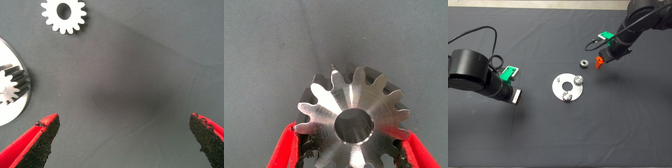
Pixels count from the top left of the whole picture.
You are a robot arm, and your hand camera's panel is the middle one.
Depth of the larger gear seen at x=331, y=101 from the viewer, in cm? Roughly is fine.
7 centimeters
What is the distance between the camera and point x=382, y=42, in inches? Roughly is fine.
6 inches
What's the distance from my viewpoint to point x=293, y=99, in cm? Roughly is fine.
17 centimeters
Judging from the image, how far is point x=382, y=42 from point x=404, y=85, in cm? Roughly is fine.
5 centimeters
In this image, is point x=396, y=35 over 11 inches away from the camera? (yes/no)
no
